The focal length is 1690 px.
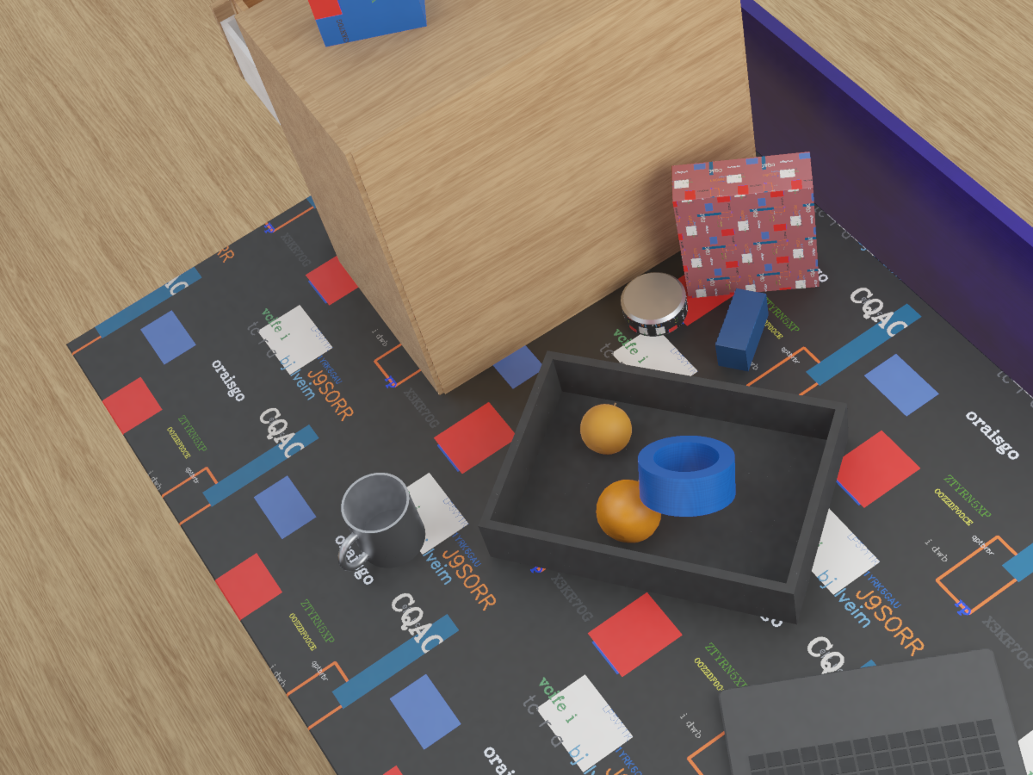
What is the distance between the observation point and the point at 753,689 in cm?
188.5

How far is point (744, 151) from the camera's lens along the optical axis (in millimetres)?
2201

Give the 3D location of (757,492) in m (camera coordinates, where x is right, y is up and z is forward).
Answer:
(0.290, -0.126, 2.037)

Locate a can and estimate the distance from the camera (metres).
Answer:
(654, 304), 2.185 metres

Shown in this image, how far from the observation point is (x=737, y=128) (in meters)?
2.161

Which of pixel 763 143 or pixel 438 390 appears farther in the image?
pixel 763 143

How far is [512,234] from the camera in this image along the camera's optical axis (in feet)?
6.778

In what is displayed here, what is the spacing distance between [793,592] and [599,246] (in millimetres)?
545

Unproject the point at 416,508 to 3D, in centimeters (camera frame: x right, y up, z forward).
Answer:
(-12.3, -14.8, 206.6)

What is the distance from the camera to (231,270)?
7.879 ft

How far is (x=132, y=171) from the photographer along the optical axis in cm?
343.2

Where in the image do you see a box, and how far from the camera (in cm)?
[746, 224], 209.7 cm

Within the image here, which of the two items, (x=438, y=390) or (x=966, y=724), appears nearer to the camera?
(x=966, y=724)

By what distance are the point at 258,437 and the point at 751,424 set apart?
2.116 ft

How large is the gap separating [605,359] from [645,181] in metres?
0.237

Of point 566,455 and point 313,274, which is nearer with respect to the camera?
point 566,455

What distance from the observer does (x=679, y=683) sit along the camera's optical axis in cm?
191.8

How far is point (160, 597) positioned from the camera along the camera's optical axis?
9.317ft

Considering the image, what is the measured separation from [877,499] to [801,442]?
0.121 m
